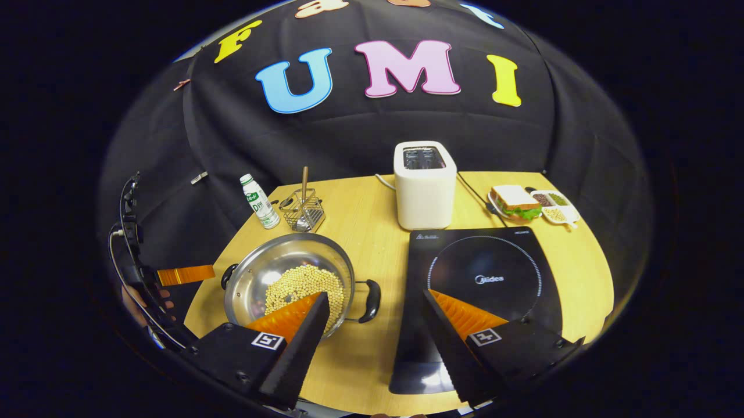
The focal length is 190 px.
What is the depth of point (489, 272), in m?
0.258
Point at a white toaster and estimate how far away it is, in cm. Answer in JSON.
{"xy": [424, 184], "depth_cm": 35.0}
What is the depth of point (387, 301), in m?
0.316
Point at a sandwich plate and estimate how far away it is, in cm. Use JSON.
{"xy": [514, 201], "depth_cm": 38.4}
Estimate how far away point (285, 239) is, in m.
0.384
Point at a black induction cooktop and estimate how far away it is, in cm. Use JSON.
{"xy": [482, 284], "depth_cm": 24.4}
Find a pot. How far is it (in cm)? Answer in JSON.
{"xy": [273, 256], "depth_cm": 38.2}
